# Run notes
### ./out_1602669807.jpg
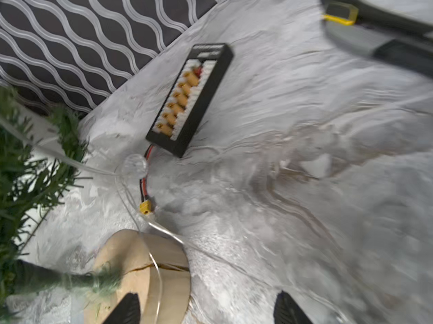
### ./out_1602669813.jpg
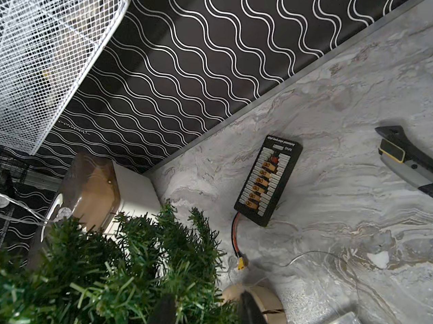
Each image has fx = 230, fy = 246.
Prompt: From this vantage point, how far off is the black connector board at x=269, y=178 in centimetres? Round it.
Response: The camera is 40 cm from the black connector board at x=269, y=178.

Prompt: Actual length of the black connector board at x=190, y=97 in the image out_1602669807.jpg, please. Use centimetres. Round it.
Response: It measures roughly 14 cm.

